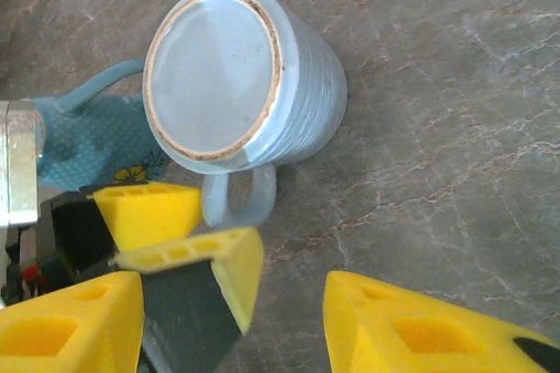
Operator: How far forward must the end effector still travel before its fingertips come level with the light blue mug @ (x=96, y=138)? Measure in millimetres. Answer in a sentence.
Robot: The fingertips would come level with the light blue mug @ (x=96, y=138) after a forward move of 200 mm.
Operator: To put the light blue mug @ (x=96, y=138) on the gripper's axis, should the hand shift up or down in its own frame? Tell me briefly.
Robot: Move down.
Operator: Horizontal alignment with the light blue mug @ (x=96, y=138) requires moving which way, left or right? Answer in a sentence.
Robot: Horizontally, the light blue mug @ (x=96, y=138) is offset from the gripper to the left.
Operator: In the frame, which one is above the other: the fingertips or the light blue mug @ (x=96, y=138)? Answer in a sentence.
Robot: The light blue mug @ (x=96, y=138) appears above the fingertips in the frame.
